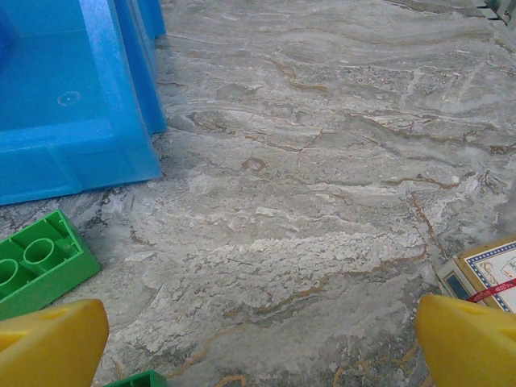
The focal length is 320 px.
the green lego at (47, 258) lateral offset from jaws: Left: 96 mm
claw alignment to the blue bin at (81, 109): Left: 132 mm, up: 30 mm
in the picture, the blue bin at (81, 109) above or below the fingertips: Above
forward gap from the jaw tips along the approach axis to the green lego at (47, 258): 45 mm
